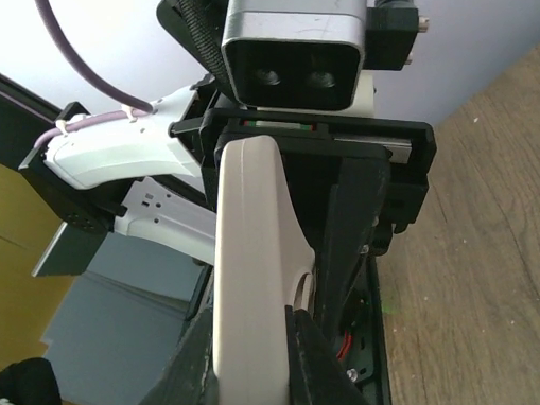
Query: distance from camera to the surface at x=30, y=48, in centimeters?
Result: 68.3 centimeters or so.
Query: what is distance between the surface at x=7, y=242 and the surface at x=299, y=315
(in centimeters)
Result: Around 372.4 centimeters, point to point.
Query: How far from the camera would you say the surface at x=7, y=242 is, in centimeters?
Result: About 317.5 centimeters from the camera.
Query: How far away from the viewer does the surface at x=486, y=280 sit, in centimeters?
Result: I'd say 43.2 centimeters.
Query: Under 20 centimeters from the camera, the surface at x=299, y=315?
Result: yes
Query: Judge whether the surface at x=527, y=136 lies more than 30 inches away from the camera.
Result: no
